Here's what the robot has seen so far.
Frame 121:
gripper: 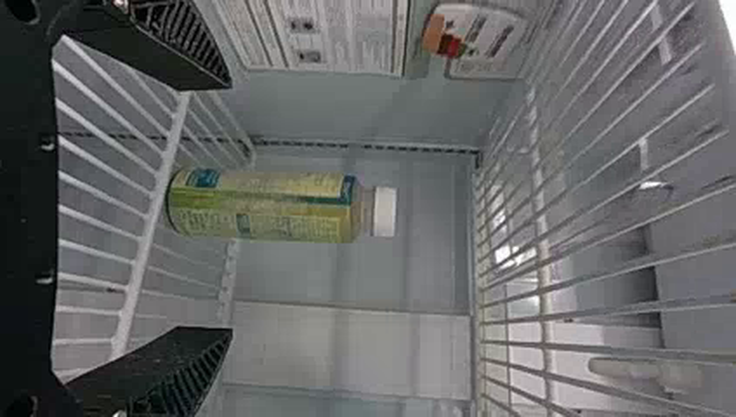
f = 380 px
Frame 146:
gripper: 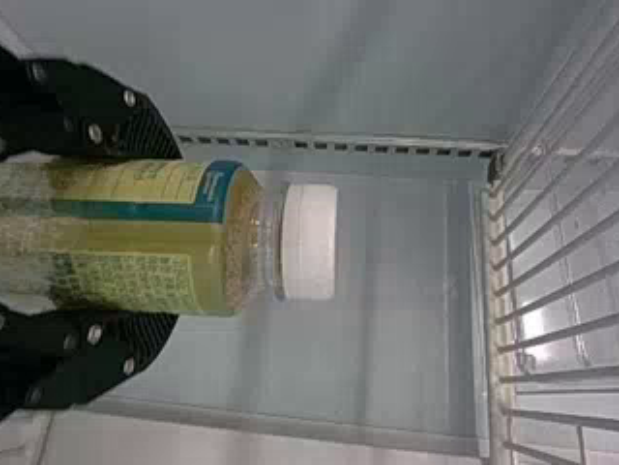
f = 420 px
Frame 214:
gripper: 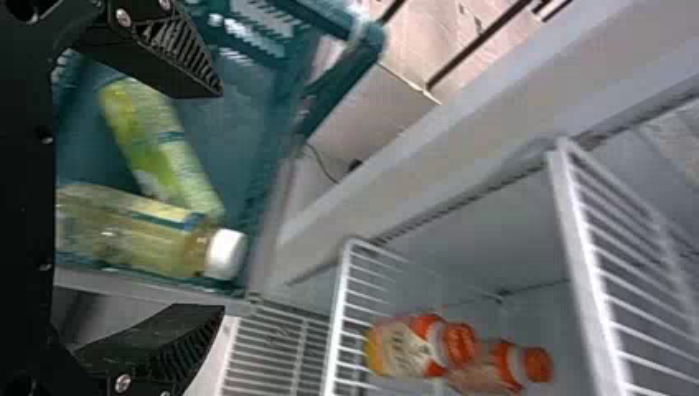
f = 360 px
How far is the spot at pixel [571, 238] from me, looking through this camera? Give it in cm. 23.5
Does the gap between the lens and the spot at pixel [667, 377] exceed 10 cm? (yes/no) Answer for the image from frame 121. yes
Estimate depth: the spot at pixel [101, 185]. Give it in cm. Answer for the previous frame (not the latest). 14.4
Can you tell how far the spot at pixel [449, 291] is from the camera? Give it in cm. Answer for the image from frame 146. 28.9
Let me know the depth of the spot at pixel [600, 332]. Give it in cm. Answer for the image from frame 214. 20.3
